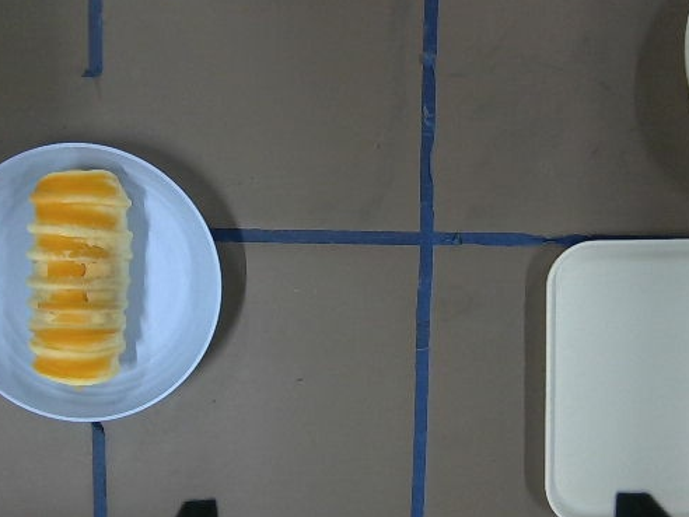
Camera-to-point at <597, 318> range?
Around 0.486 m.

Could you estimate how far the point at <565, 132> is from the camera?
Around 0.481 m.

is the camera less than 0.2 m away from the point at <84, 115>
Reply YES or NO.
NO.

Where along the depth axis is the point at <395, 108>, counting from the camera?
Around 0.482 m.

